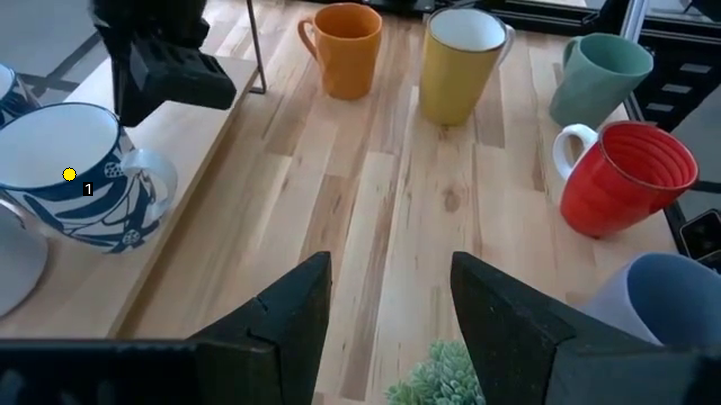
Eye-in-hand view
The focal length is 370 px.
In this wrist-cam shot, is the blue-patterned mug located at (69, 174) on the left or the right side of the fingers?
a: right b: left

b: left

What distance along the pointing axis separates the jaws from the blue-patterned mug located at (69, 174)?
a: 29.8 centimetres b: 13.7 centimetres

b: 13.7 centimetres

